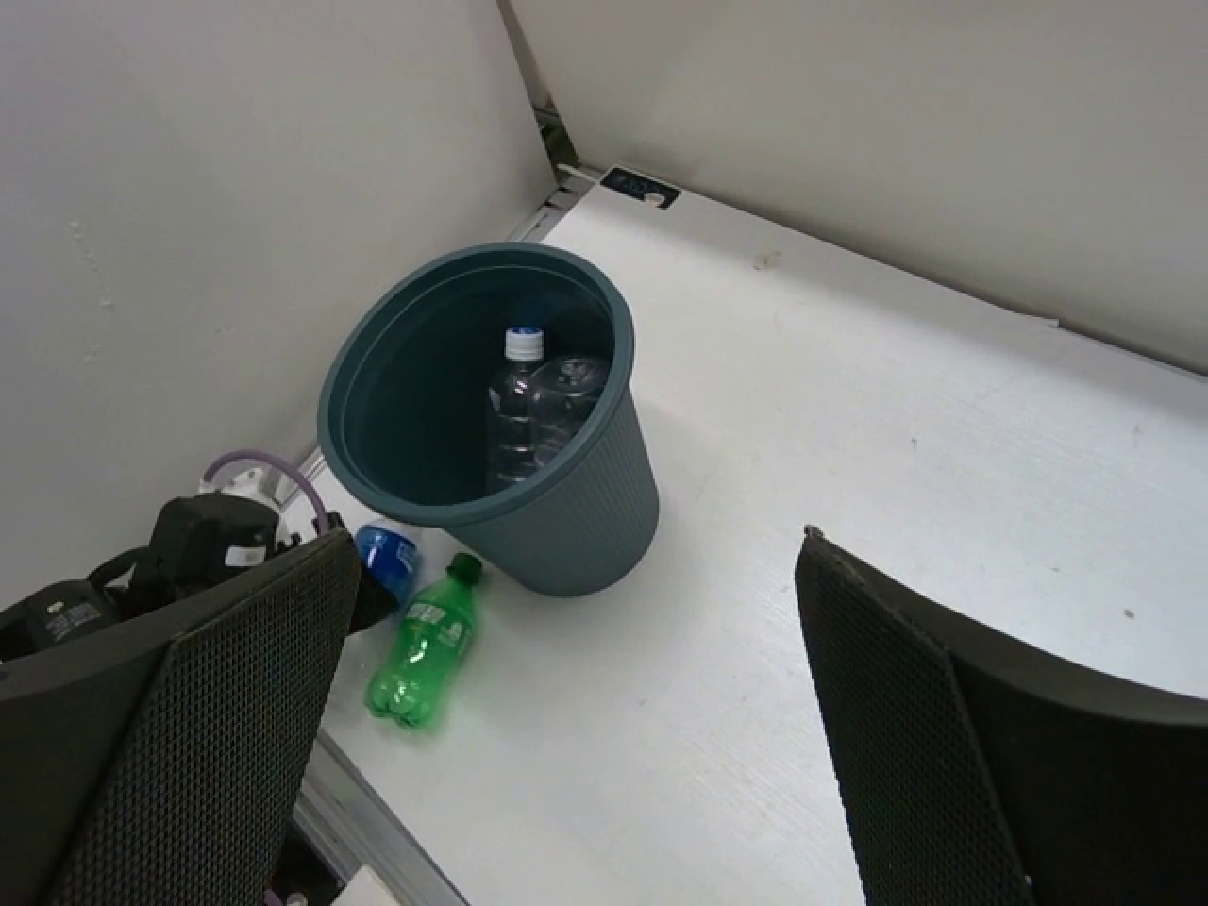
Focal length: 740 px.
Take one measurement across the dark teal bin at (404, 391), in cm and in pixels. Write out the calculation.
Real size ≈ 21.1 cm
Edge pixels: (451, 533), (588, 262)
Size in pixels = √((588 − 451)² + (533 − 262)²) = 304 px
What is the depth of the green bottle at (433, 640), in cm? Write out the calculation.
Real size ≈ 5.9 cm
Edge pixels: (400, 624), (461, 654)
Size in pixels = √((461 − 400)² + (654 − 624)²) = 68 px
Distance from the camera = focal length × real size ÷ size in pixels = 740 × 5.9 ÷ 68 = 64.2 cm
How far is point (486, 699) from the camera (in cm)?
65.3
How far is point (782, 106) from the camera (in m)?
0.691
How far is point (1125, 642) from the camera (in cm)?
53.8
